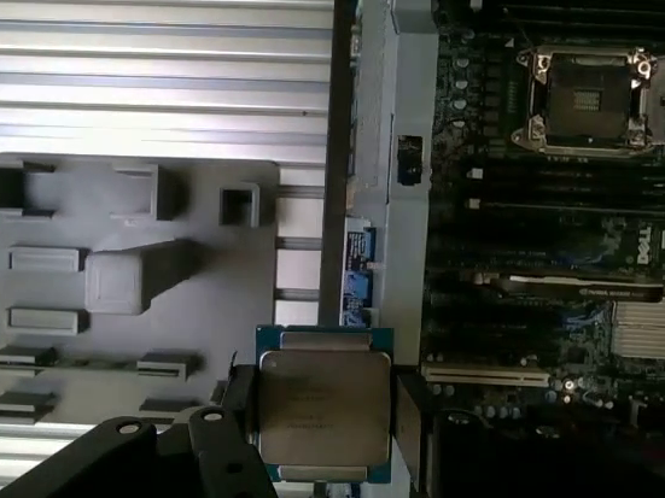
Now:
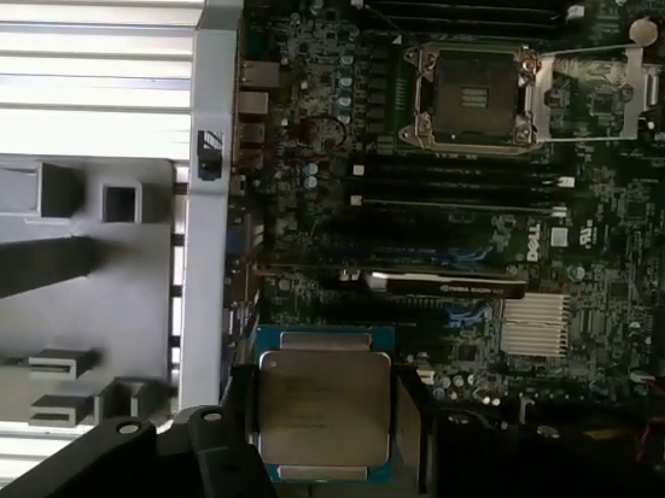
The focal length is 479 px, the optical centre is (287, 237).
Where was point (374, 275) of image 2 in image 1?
[512, 278]
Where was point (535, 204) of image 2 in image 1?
[646, 207]
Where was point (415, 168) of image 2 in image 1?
[528, 171]
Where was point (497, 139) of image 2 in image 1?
[609, 142]
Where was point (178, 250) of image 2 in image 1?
[281, 253]
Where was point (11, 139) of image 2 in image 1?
[113, 141]
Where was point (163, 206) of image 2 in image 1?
[268, 209]
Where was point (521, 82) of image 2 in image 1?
[635, 85]
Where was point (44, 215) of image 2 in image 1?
[158, 218]
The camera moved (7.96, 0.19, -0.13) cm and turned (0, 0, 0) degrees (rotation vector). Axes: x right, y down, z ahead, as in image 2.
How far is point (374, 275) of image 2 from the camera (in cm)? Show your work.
Same point in image 1: (512, 278)
Lens distortion: small
Without the rotation = (512, 278) rotated by (0, 0, 0) degrees = (512, 278)
Parallax in x = 512 - 374 = 138 px
Pixels from centre = 512 - 287 = 225 px
Depth = (focal length × move right - pixels from centre × move ahead) / parallax = (479 × 7.96 - 225 × (-0.13)) / 138 = (3812.84 - (-29.25)) / 138 = 3842.09 / 138 = 27.8 cm
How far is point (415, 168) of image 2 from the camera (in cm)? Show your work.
Same point in image 1: (528, 171)
Lens distortion: small
Without the rotation = (528, 171) rotated by (0, 0, 0) degrees = (528, 171)
Parallax in x = 528 - 415 = 113 px
Pixels from centre = 528 - 287 = 241 px
Depth = (focal length × move right - pixels from centre × move ahead) / parallax = (479 × 7.96 - 241 × (-0.13)) / 113 = (3812.84 - (-31.33)) / 113 = 3844.17 / 113 = 34.0 cm
